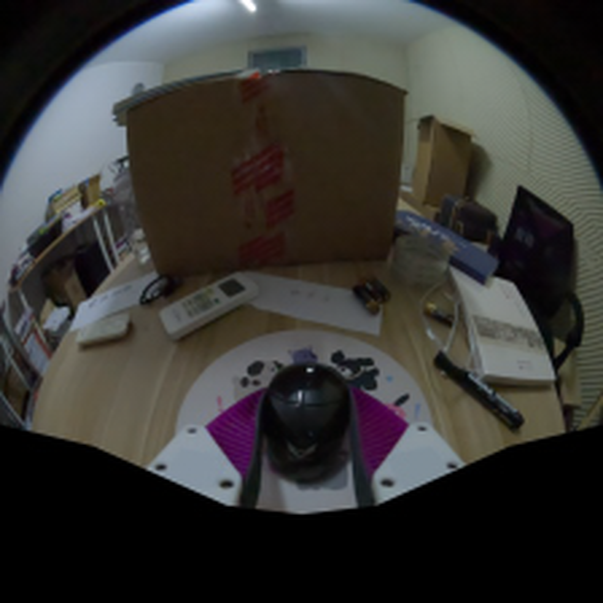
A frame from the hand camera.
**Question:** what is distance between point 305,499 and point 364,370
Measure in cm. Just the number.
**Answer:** 13.9

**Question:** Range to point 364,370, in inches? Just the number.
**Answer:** 8.9

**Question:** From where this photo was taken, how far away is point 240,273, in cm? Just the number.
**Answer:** 37.4

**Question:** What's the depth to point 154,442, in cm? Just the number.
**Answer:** 15.4

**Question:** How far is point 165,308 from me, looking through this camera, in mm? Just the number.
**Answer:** 278

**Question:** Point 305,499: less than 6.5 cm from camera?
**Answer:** no

